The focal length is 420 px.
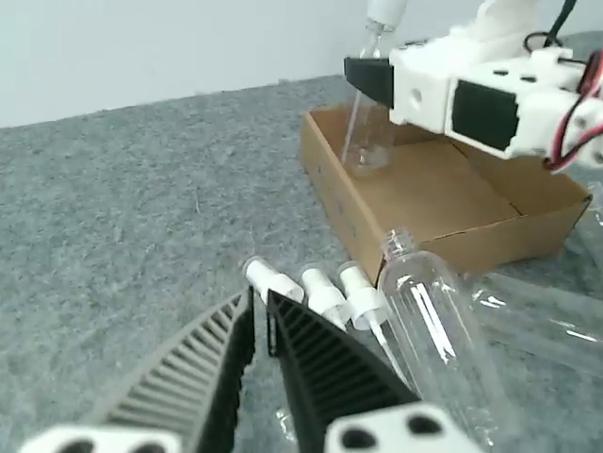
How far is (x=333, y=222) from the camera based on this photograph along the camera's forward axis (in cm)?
34.9

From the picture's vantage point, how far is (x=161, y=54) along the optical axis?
1.563ft

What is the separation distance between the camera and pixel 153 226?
35.4 centimetres

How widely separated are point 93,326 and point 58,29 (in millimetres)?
320

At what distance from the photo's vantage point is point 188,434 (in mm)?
79

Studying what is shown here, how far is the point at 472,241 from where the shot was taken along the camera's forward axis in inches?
11.06

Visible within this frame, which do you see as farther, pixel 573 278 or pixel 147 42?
pixel 147 42

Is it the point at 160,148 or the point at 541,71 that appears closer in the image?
the point at 541,71

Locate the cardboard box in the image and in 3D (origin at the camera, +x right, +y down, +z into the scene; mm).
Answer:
[330,179], at (23, -39, 338)

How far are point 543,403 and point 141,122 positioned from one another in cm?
42.9

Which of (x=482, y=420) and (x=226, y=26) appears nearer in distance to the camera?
(x=482, y=420)

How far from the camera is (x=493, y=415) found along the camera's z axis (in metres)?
0.234

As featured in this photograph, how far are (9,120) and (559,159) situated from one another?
1.742 feet

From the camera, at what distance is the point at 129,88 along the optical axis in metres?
0.495

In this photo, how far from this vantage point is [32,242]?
33.6cm

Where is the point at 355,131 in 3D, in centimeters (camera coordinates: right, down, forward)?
(4.6, -8.2, 35.6)

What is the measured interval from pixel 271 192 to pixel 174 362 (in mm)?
298

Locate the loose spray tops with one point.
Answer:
[325, 291]

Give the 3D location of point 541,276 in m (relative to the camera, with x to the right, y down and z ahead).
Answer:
(0.170, 0.034, 0.303)
